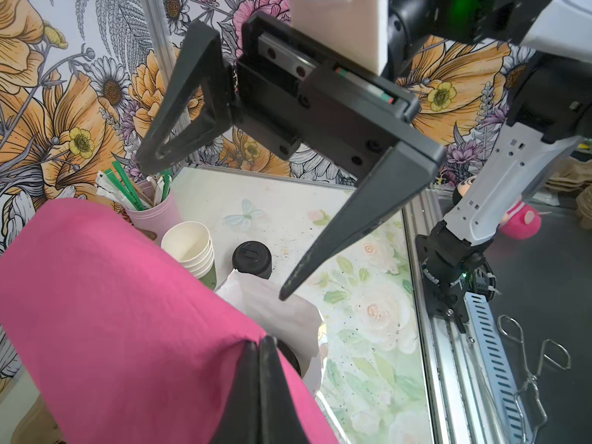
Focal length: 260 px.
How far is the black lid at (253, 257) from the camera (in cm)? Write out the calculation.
Actual size ≈ 8.5 cm
Endpoints: (234, 252), (271, 263)
Apparent size = √((271 − 234)² + (263 − 252)²) = 39 px
Depth = focal length × actual size ÷ apparent size = 260 × 8.5 ÷ 39 = 56.7 cm
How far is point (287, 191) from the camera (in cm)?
78.8
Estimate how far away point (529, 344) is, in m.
0.449
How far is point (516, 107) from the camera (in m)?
0.327
